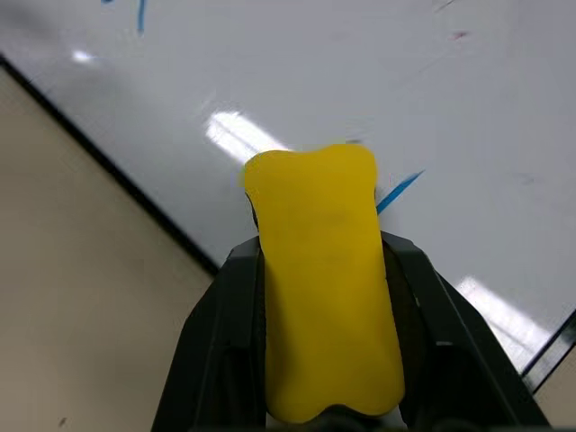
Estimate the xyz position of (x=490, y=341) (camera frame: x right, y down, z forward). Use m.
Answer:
(0.037, 0.022, 0.062)

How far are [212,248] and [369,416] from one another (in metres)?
0.07

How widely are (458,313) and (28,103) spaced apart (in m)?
0.18

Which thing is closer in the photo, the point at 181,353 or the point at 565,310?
the point at 181,353

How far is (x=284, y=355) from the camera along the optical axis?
78 mm

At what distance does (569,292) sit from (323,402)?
86mm

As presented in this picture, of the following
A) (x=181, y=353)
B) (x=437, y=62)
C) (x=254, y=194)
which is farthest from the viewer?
(x=437, y=62)

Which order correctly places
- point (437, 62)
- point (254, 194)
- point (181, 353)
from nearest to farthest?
point (181, 353) < point (254, 194) < point (437, 62)

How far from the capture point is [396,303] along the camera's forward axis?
7.8cm

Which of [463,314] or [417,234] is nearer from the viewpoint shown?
[463,314]

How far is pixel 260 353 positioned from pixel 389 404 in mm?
29

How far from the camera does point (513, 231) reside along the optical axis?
0.11 metres

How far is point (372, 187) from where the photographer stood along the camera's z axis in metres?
0.10

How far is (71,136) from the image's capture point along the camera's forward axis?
146mm

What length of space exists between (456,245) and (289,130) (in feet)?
0.23

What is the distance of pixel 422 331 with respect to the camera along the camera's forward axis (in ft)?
0.21

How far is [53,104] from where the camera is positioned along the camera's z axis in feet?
0.49

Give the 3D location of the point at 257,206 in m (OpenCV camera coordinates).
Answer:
(-0.007, -0.002, 0.094)

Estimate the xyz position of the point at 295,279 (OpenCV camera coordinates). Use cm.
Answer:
(0.3, 1.5, 8.4)

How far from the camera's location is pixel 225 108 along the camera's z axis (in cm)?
13.6

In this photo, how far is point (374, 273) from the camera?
84mm
